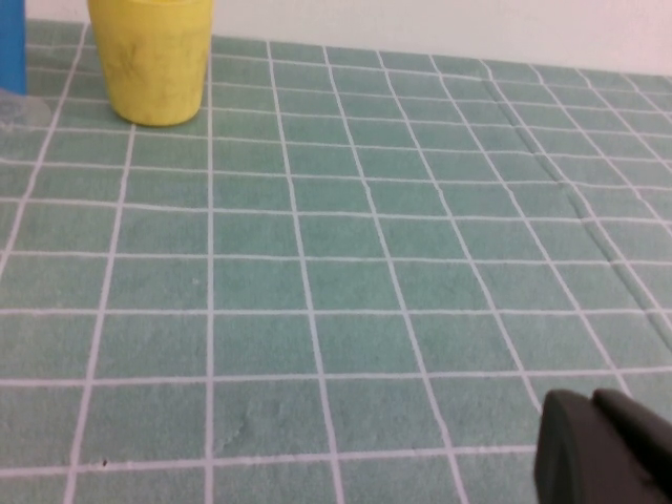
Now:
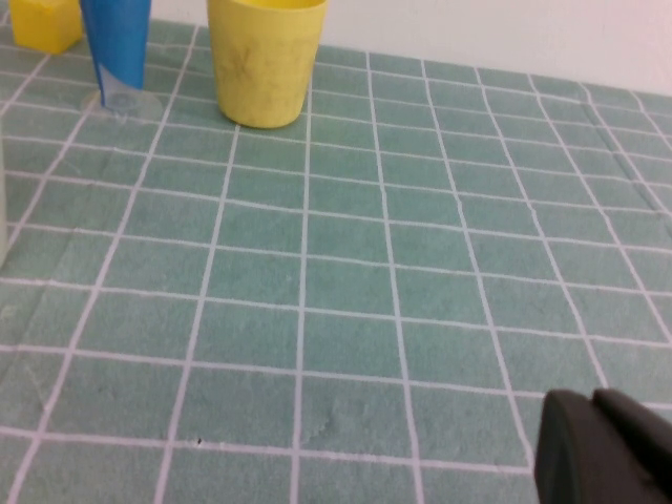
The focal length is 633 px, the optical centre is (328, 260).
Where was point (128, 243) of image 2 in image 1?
[18, 259]
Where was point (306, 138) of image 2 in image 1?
[207, 133]
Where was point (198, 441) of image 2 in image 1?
[104, 463]
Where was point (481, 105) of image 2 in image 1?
[385, 89]
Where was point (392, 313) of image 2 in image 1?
[304, 307]
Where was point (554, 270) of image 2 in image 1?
[463, 248]
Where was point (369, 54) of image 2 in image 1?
[269, 43]
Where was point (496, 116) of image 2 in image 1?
[400, 98]
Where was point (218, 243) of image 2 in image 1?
[118, 251]
